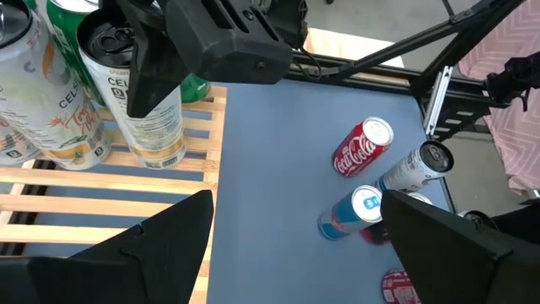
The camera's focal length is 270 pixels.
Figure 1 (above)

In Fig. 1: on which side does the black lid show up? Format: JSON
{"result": "left"}
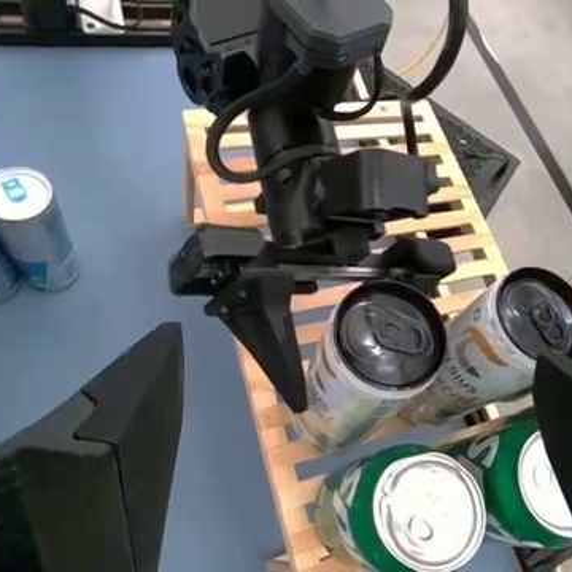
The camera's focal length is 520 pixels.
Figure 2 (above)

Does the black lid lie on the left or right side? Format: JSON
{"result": "right"}
